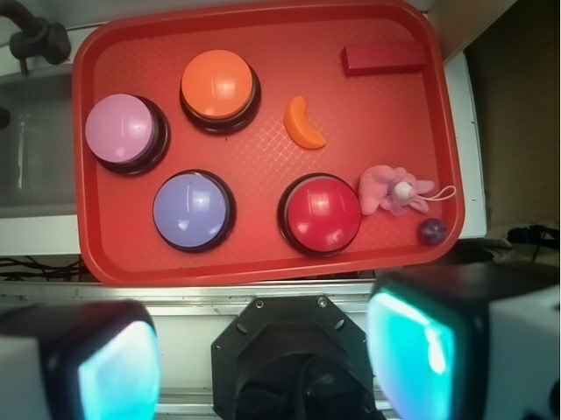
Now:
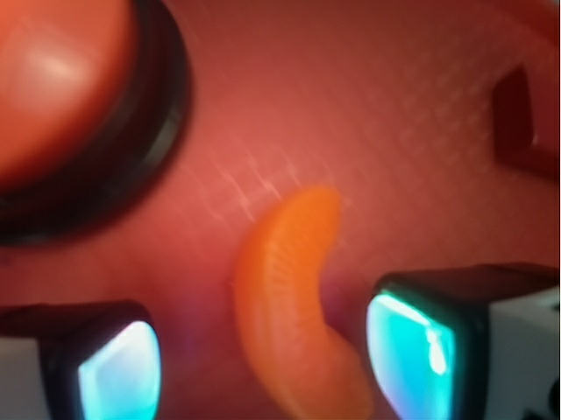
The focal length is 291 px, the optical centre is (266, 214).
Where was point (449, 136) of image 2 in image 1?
[330, 74]
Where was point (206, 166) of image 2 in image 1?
[269, 101]
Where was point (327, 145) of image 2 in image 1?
[297, 87]
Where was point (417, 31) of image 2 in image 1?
[314, 44]
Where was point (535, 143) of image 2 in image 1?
[350, 68]
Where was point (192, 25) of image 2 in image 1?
[252, 65]
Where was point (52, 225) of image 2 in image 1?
[241, 123]
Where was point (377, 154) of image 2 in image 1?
[311, 85]
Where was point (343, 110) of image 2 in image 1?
[299, 76]
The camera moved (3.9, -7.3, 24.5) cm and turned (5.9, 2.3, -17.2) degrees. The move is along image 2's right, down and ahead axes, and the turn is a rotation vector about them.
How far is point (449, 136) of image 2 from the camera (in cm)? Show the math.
Same point in image 1: (330, 74)
Lens distortion: too large to triangulate
Depth ≈ 8.8 cm
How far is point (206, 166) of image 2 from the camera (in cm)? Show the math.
Same point in image 1: (269, 101)
Lens distortion: small
Corrected for the turn = (269, 101) rotated by (-5.9, -2.3, 17.2) degrees = (285, 138)
Parallax in x = 285 − 206 = 79 px
Pixels from centre = 285 − 266 = 19 px
Depth = (focal length × move right − pixels from centre × move ahead) ÷ parallax = (291 × 3.9 − 19 × 24.5) ÷ 79 = (1134.9 − 465.5) ÷ 79 = 669.4 ÷ 79 = 8.5 cm
